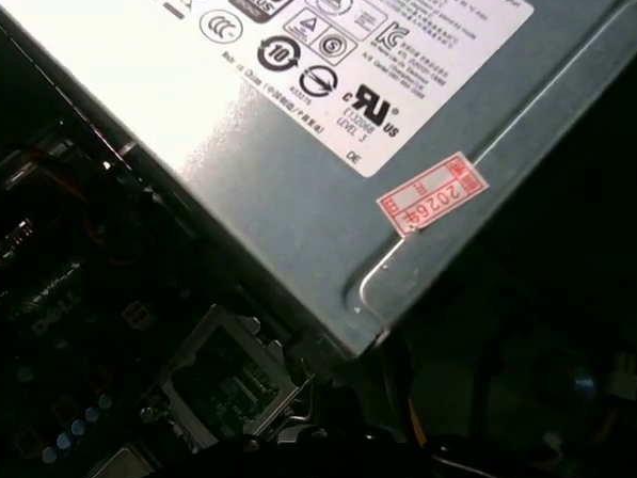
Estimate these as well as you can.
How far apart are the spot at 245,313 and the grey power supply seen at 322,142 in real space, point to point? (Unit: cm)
14.6
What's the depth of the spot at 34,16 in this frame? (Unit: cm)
7.0
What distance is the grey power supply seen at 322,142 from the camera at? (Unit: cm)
6.3
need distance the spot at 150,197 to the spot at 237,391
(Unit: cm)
10.5
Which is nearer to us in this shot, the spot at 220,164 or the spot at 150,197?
spot at 220,164
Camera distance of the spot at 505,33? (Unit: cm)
6.8
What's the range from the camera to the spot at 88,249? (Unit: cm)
20.3
